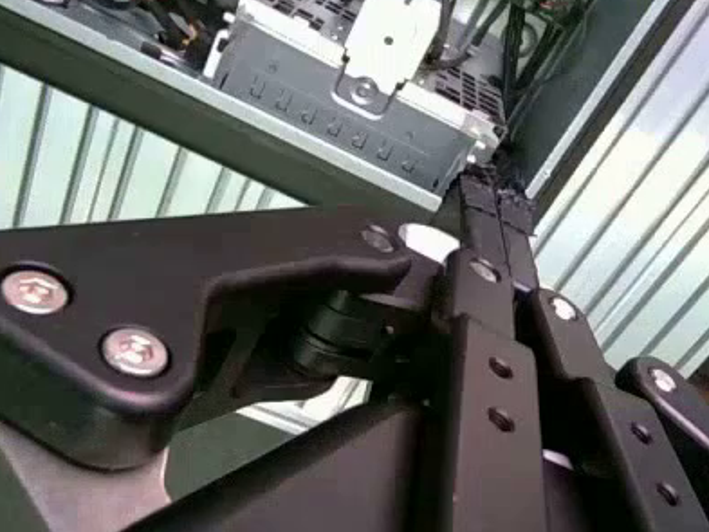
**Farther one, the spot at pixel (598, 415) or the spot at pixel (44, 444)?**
the spot at pixel (598, 415)

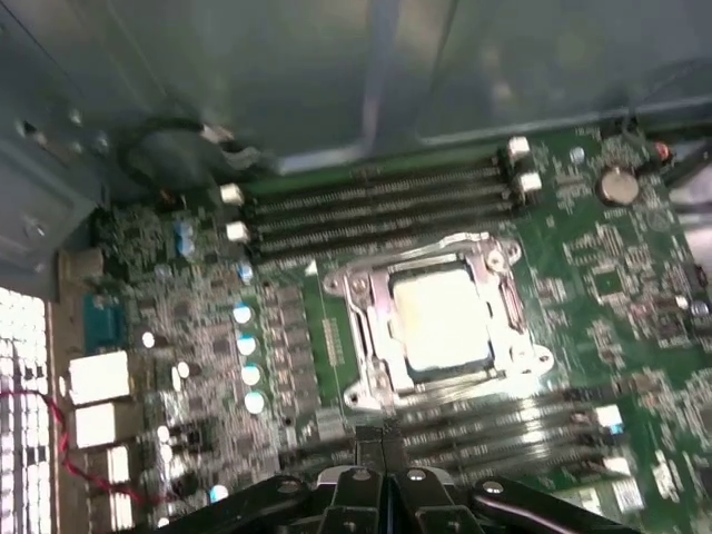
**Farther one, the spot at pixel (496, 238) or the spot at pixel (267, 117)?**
the spot at pixel (496, 238)

